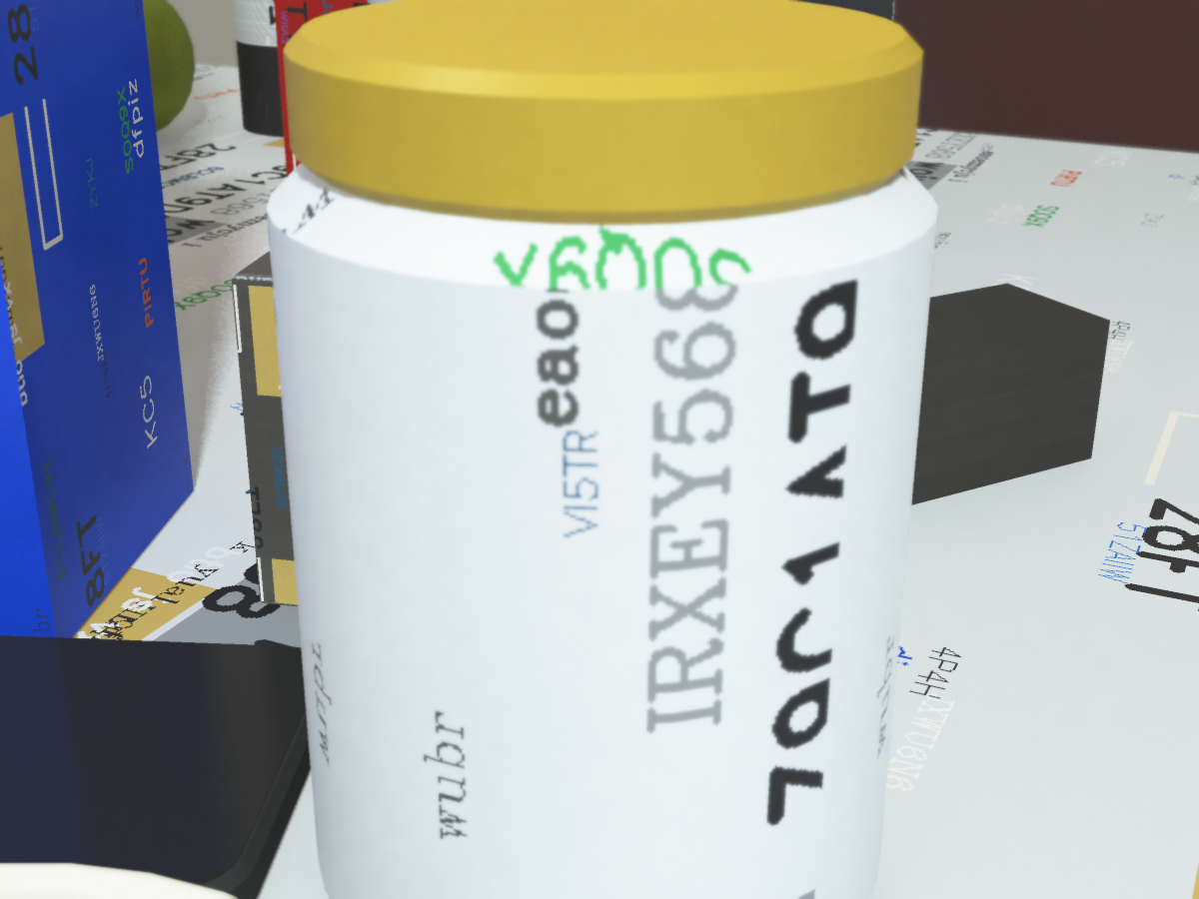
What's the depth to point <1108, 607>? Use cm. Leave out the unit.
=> 30.1
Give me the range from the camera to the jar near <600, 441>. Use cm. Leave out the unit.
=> 16.0
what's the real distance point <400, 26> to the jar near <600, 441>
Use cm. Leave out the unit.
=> 5.8
